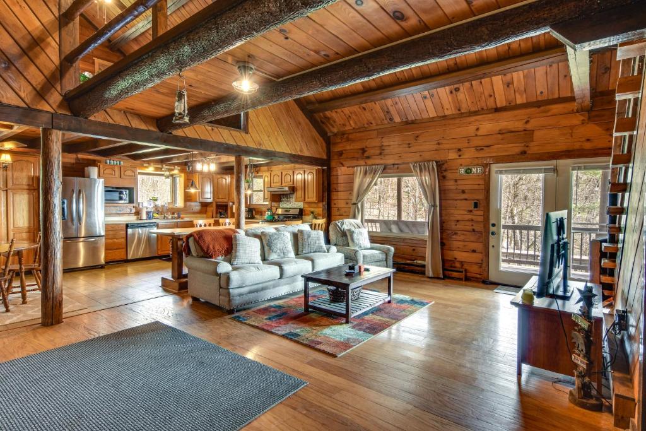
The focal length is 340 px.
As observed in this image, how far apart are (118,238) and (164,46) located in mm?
5949

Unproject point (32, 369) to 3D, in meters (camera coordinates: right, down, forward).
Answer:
(-2.34, 1.24, 2.73)

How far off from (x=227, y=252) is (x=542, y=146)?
16.0 feet

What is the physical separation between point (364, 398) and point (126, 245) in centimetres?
672

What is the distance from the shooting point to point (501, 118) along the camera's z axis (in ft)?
17.9

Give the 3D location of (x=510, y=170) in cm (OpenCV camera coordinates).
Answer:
(298, -71, 536)

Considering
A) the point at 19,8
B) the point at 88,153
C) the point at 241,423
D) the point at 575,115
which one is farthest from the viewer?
the point at 88,153

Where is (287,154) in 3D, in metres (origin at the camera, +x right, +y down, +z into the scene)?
(-0.69, -1.21, 6.71)

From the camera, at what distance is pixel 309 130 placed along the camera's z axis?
723 cm

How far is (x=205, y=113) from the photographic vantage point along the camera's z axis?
446 centimetres

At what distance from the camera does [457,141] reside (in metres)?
5.87

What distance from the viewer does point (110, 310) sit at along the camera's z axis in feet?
13.7

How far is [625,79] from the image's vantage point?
7.11 feet

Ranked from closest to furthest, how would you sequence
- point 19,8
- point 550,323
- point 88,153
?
point 550,323 → point 19,8 → point 88,153

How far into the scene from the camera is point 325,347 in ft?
10.2

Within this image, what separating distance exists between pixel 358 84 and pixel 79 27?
4142 mm

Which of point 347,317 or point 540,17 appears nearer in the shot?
point 540,17

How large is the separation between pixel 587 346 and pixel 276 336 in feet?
8.31

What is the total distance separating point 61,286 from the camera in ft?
12.3

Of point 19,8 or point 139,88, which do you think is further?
point 19,8

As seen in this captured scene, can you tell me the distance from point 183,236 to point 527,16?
4895mm

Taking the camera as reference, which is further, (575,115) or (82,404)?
(575,115)

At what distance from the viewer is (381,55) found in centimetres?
309
